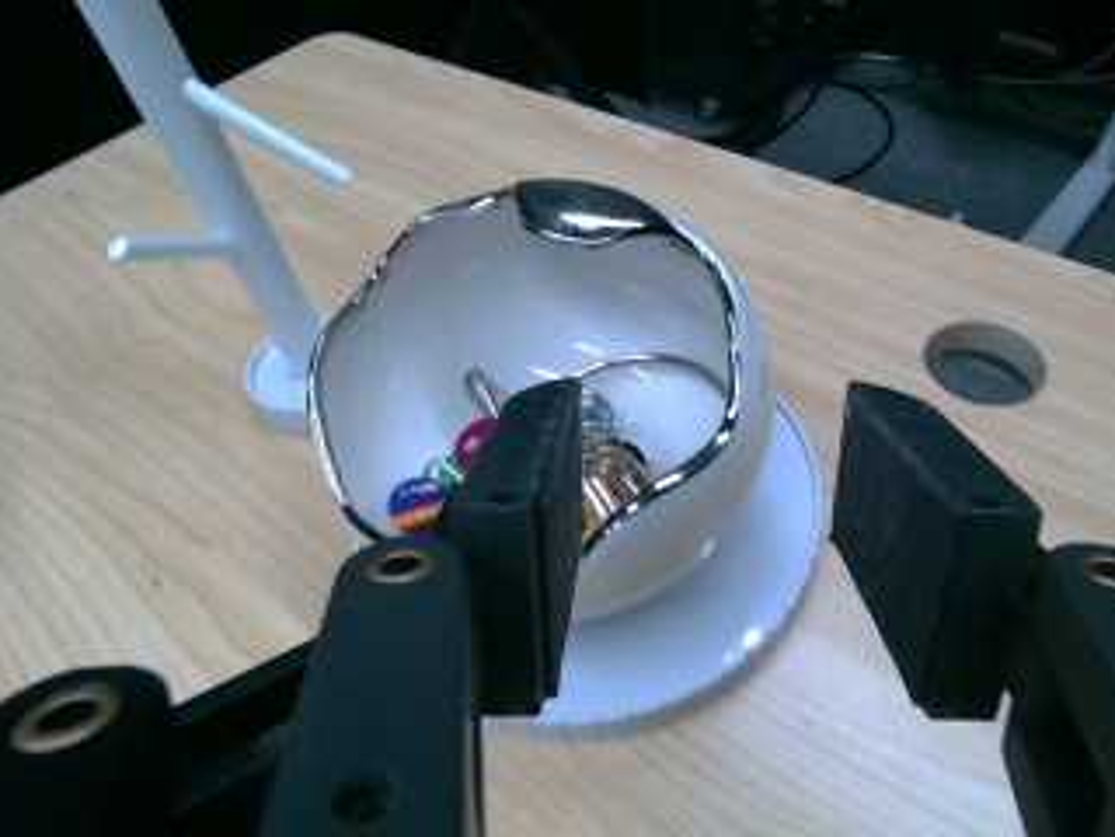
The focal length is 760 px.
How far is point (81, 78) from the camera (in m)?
0.94
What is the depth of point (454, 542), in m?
0.07
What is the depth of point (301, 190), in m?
0.45
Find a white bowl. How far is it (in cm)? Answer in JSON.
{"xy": [541, 284], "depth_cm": 26.3}
